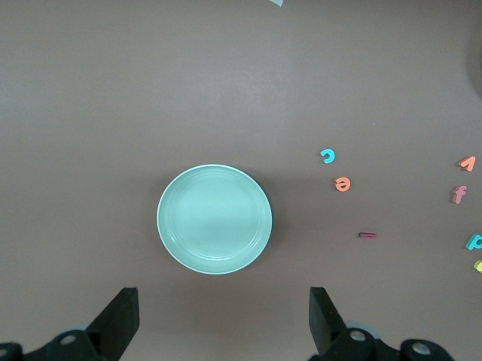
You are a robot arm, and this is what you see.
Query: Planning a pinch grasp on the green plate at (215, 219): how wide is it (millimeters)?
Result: Close to 196mm.
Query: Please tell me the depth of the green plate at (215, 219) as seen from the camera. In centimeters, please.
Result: Somewhere near 52.3cm.
